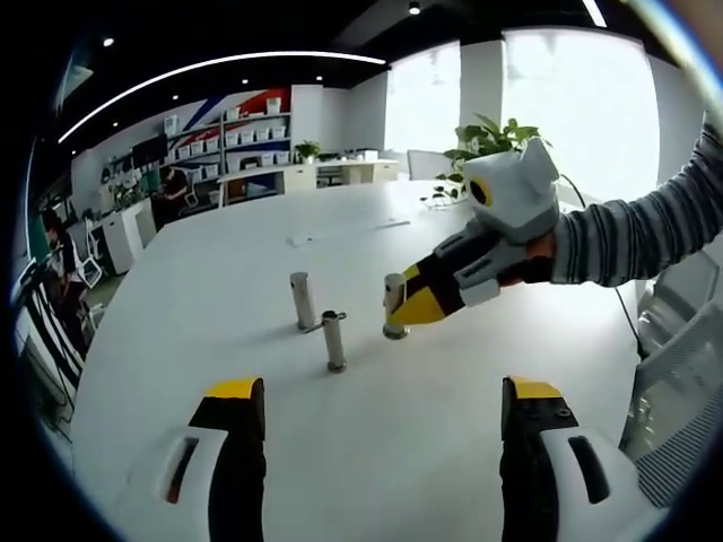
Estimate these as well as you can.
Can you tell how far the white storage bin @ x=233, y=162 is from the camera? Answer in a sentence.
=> The depth of the white storage bin @ x=233, y=162 is 381.4 centimeters.
